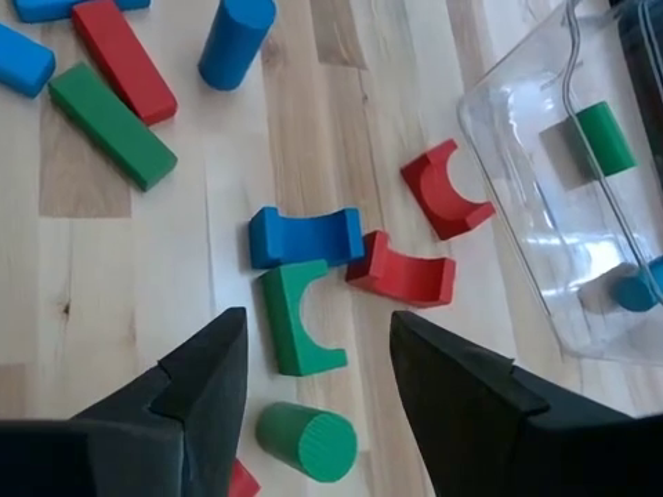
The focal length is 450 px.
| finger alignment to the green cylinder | left 0cm, down 9cm |
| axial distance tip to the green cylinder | 6cm |
